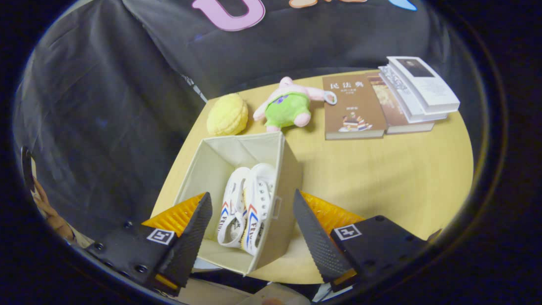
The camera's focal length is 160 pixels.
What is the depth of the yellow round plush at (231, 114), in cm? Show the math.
Actual size: about 14.8 cm
Edges: (207, 116), (249, 113)
Size in pixels = sqrt((249 - 207)^2 + (116 - 113)^2) = 42 px
Depth = focal length * actual size / size in pixels = 160 * 14.8 / 42 = 56.4 cm
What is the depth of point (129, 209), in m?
0.50
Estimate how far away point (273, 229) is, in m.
0.20
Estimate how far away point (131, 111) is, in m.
0.60
